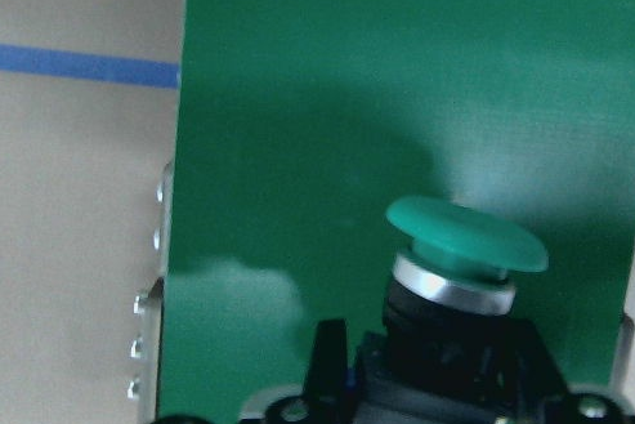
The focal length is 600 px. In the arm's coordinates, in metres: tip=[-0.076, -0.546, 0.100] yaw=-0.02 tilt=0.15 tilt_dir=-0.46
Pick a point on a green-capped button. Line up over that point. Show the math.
Green-capped button: at (466, 240)
Where the gripper would land: (430, 349)
Gap right in the picture ~ 0.007 m
Gap up in the picture ~ 0.032 m
Picture right, in the arm's axes = (cos(yaw), sin(yaw)) = (cos(-0.02), sin(-0.02)) = (1.000, -0.020)
Picture up, in the arm's axes = (-sin(yaw), cos(yaw)) = (0.020, 1.000)
Move = gap right * picture right + gap up * picture up = 0.007 * (1.000, -0.020) + 0.032 * (0.020, 1.000) = (0.008, 0.032) m
Goal = tip + move = (-0.076, -0.546) + (0.008, 0.032) = (-0.068, -0.514) m
Distance to move = sqrt(0.008**2 + 0.032**2) = 0.033 m
Lined up already (within 0.02 m)? 0.033 >= 0.02, so no
